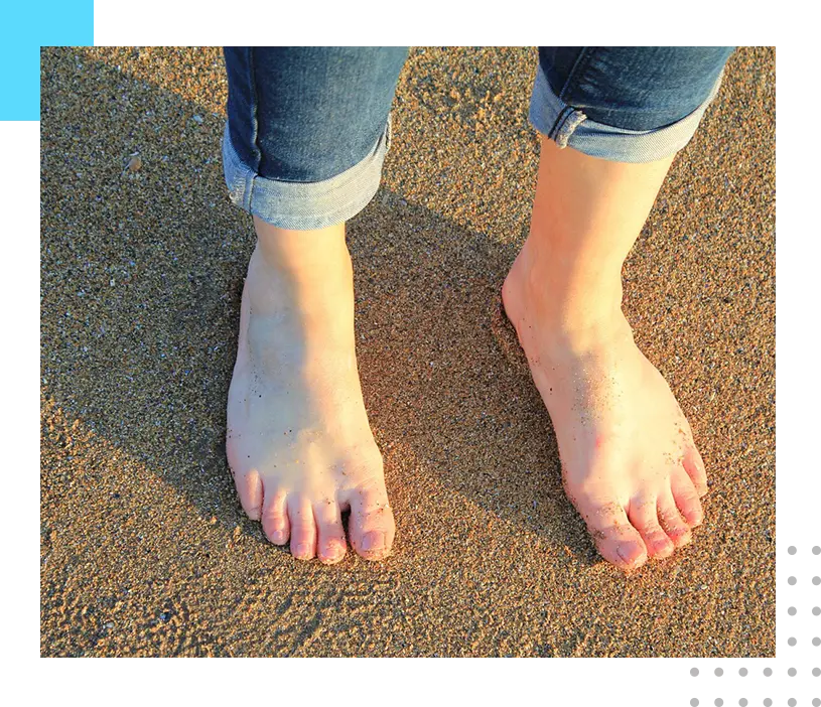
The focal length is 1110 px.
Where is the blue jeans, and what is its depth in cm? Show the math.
Location: (352, 95)
Edge pixels: (223, 139), (718, 83)
Size in the image = √((718 − 223)² + (139 − 83)²) = 498 px
True size ≈ 27.9 cm
Depth = focal length × true size / size in the image = 1110 × 27.9 / 498 = 62.2 cm
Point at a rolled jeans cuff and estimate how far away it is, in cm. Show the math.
Location: (603, 134)
Edge pixels: (529, 116), (690, 138)
Size in the image = √((690 − 529)² + (138 − 116)²) = 162 px
True size ≈ 9.6 cm
Depth = focal length × true size / size in the image = 1110 × 9.6 / 162 = 65.8 cm
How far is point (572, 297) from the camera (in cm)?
80.0
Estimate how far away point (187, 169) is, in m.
0.917
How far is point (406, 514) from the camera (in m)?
0.846
